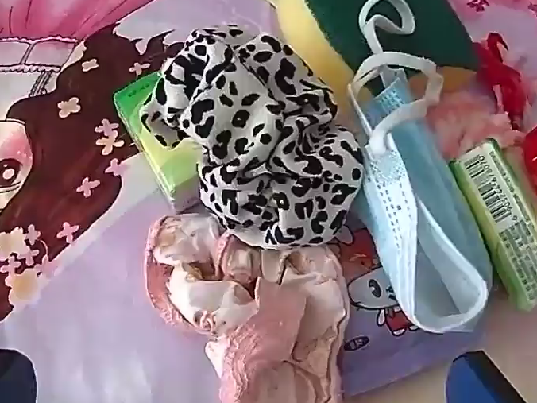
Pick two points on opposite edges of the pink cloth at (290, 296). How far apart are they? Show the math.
Actual size ≈ 5.6 cm
Edge pixels: (205, 352), (340, 265)
Apparent size = √((340 - 205)² + (352 - 265)²) = 161 px
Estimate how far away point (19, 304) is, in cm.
19.0
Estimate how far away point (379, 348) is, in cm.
16.8
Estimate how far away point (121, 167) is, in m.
0.220
